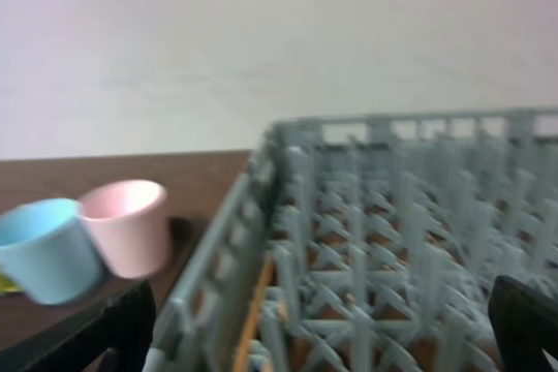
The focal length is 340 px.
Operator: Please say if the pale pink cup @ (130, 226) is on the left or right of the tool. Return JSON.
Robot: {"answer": "left"}
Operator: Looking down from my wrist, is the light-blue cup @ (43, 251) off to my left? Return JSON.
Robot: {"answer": true}
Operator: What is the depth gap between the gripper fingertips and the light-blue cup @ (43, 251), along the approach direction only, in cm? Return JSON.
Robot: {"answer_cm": 16.7}
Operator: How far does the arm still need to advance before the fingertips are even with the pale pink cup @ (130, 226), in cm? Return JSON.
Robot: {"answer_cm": 19.3}
